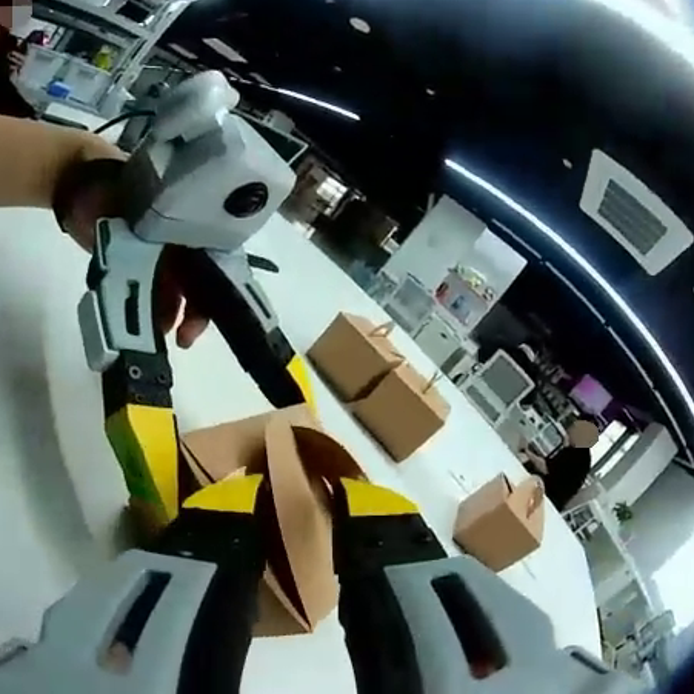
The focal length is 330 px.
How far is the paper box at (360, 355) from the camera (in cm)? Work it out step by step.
Actual span ≈ 10.1 cm
Endpoints: (331, 323), (381, 378)
Apparent span = √((381 − 331)² + (378 − 323)²) = 74 px
Depth = focal length × actual span / apparent span = 330 × 10.1 / 74 = 45.0 cm
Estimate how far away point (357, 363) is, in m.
0.423
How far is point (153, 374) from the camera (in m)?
0.132
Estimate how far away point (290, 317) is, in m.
0.543
